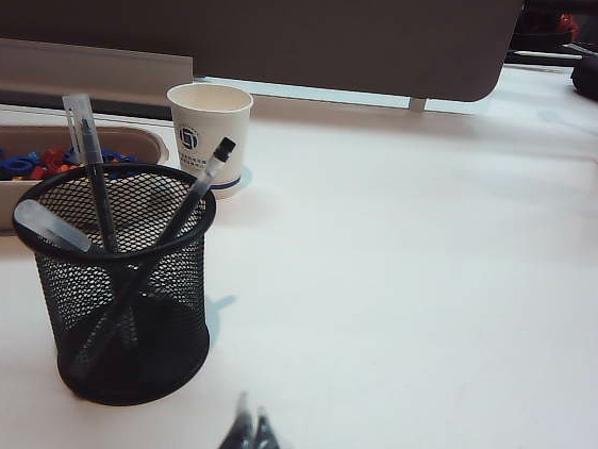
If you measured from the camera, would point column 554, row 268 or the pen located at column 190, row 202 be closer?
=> the pen located at column 190, row 202
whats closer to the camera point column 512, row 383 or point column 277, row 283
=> point column 512, row 383
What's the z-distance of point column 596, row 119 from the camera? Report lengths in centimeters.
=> 76.1 cm
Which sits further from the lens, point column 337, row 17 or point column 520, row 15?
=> point column 520, row 15
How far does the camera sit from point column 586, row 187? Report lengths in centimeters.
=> 53.8 cm
